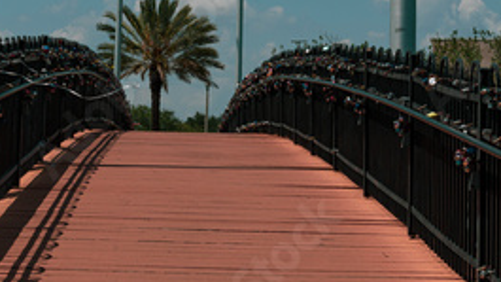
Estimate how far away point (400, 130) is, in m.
8.492
